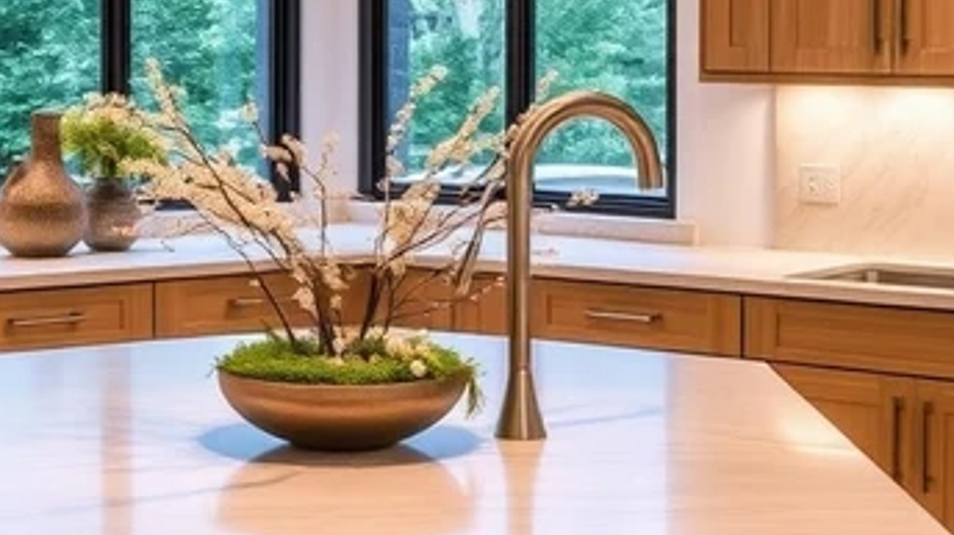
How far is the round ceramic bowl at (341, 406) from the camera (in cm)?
273.4
